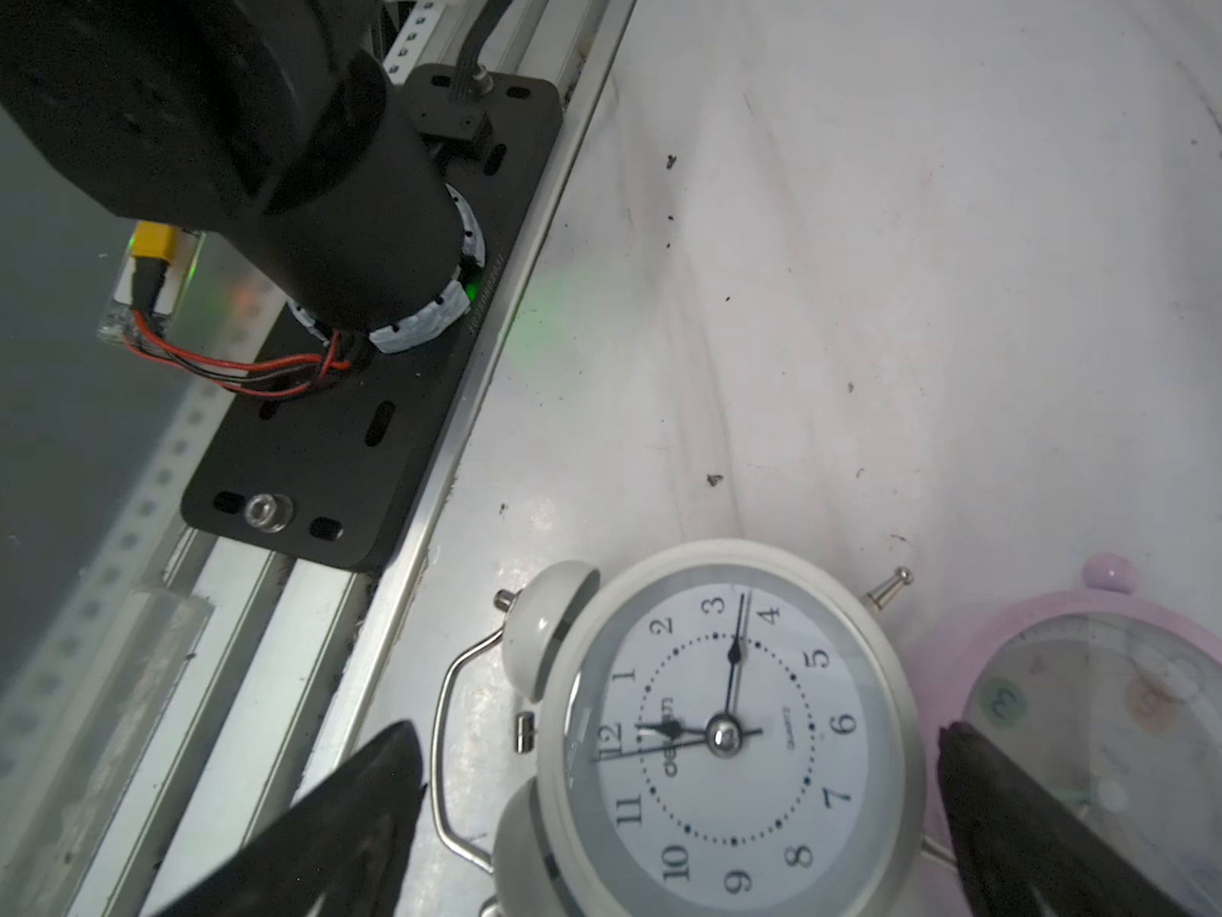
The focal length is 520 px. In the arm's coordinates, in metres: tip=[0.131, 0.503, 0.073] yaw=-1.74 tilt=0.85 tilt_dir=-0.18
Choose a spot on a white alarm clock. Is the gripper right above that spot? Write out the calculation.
White alarm clock: pixel (760, 680)
Where the gripper would land: (684, 742)
Offset right in the picture ≈ 0.016 m
Offset up in the picture ≈ 0.011 m
Picture right, in the arm's axes = (cos(yaw), sin(yaw)) = (cos(-1.74), sin(-1.74)) = (-0.168, -0.986)
Picture up, in the arm's axes = (-sin(yaw), cos(yaw)) = (0.986, -0.168)
Move = offset right × picture right + offset up × picture up = 0.016 × (-0.168, -0.986) + 0.011 × (0.986, -0.168) = (0.008, -0.018) m
New position = tip + move = (0.131, 0.503) + (0.008, -0.018) = (0.139, 0.485) m
Length of the move = √(0.008² + (-0.018)²) = 0.01970 m
Lined up (within 0.02 m)? 0.01970 < 0.02, so yes
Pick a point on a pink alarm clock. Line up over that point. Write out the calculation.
Pink alarm clock: pixel (1142, 737)
Where the gripper would land: (684, 742)
Offset right in the picture ≈ 0.111 m
Offset up in the picture ≈ 0.001 m
Picture right, in the arm's axes = (cos(yaw), sin(yaw)) = (cos(-1.74), sin(-1.74)) = (-0.168, -0.986)
Picture up, in the arm's axes = (-sin(yaw), cos(yaw)) = (0.986, -0.168)
Move = offset right × picture right + offset up × picture up = 0.111 × (-0.168, -0.986) + 0.001 × (0.986, -0.168) = (-0.018, -0.110) m
New position = tip + move = (0.131, 0.503) + (-0.018, -0.110) = (0.113, 0.393) m
Length of the move = √((-0.018)² + (-0.110)²) = 0.111 m
Already lined up (within 0.02 m)? 0.111 ≥ 0.02, so no
